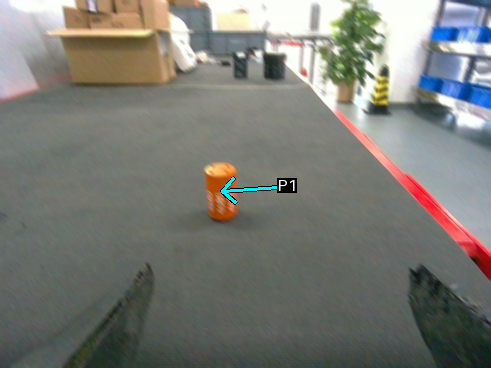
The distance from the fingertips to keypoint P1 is 0.344 m.
